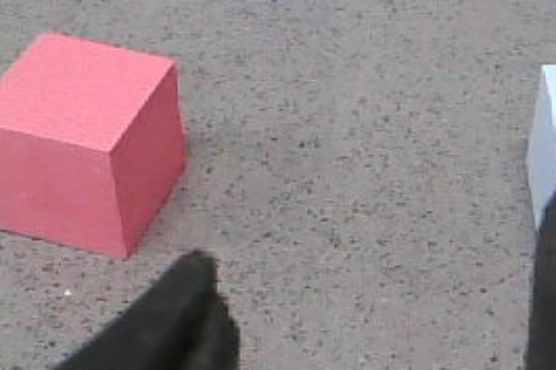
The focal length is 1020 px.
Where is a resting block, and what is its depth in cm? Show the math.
Position in the image: (76, 132)
Edge pixels: (51, 239), (100, 42)
Span in pixels = √((100 − 51)² + (239 − 42)²) = 203 px
Real span ≈ 8.4 cm
Depth = focal length × real span ÷ span in pixels = 1020 × 8.4 ÷ 203 = 42.2 cm
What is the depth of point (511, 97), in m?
0.52
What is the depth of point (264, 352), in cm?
39.0
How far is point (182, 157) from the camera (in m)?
0.46
